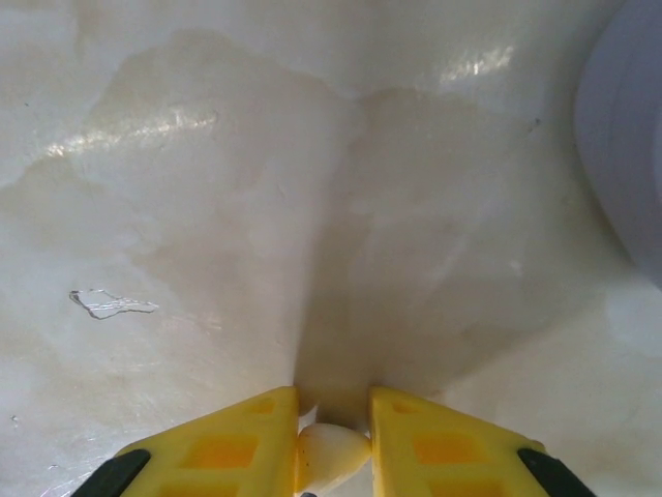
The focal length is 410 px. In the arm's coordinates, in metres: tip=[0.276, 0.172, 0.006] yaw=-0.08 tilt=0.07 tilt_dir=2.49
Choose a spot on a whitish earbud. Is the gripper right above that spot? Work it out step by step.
Whitish earbud: pixel (331, 456)
Spot straight below the gripper: (334, 406)
Gap right in the image ≈ -0.001 m
Gap up in the image ≈ -0.004 m
Image right, in the arm's axes = (cos(yaw), sin(yaw)) = (cos(-0.08), sin(-0.08)) = (0.997, -0.080)
Image up, in the arm's axes = (-sin(yaw), cos(yaw)) = (0.080, 0.997)
Move = gap right × image right + gap up × image up = -0.001 × (0.997, -0.080) + (-0.004) × (0.080, 0.997) = (-0.001, -0.004) m
Goal = tip + move = (0.276, 0.172) + (-0.001, -0.004) = (0.275, 0.168) m
Length of the move = √((-0.001)² + (-0.004)²) = 0.004 m
Lined up (within 0.02 m)? 0.004 < 0.02, so yes
